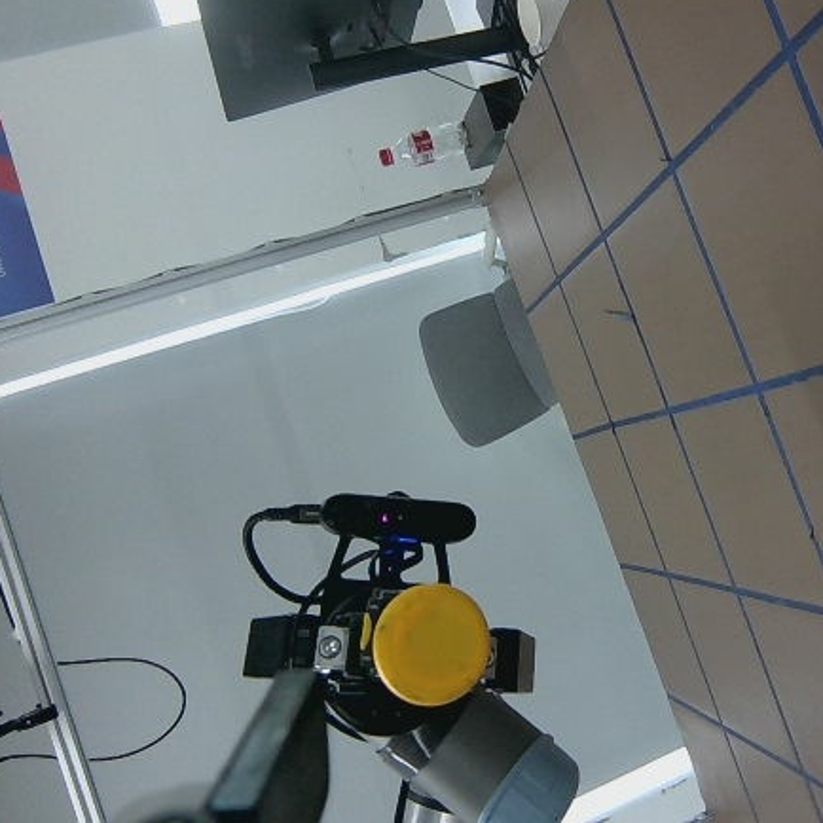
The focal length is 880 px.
Compared with the fingertips, the yellow cap sits off to the side by 0.044 m left.
